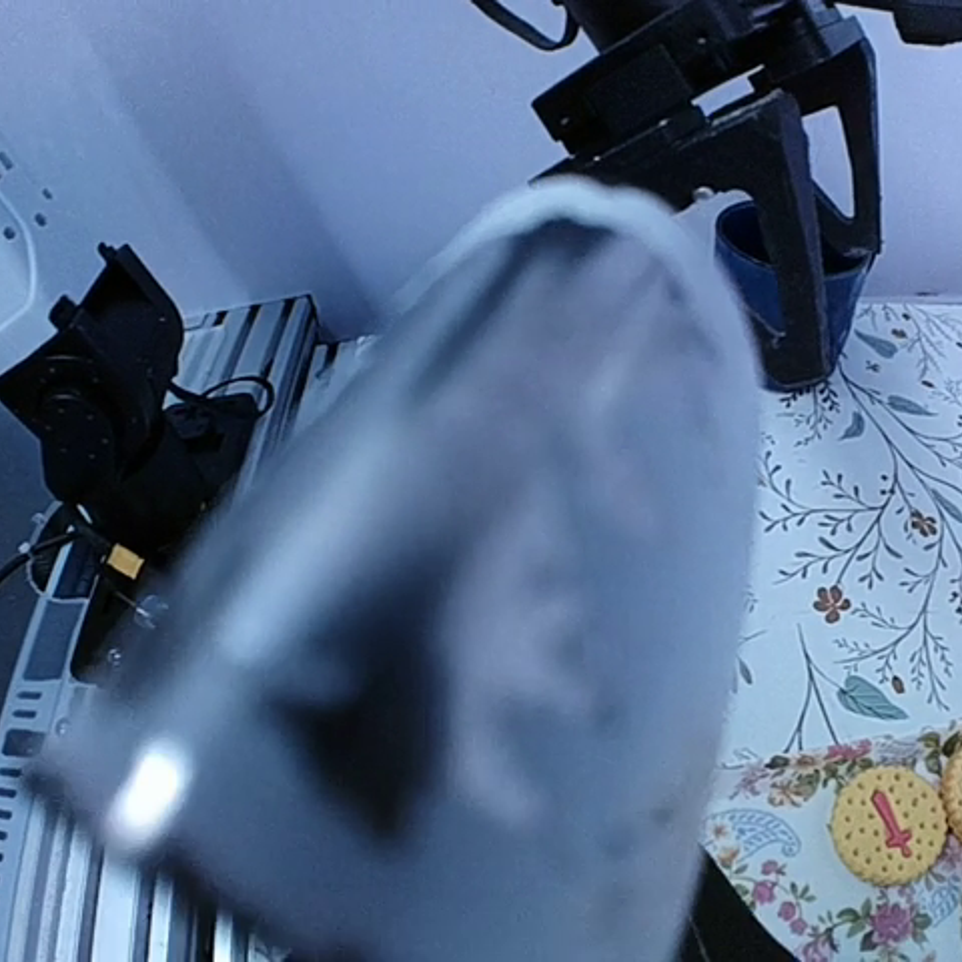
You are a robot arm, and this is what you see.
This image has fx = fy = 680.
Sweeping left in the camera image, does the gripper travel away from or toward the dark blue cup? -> away from
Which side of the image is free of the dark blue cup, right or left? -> left
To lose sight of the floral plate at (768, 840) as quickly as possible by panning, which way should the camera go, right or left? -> left
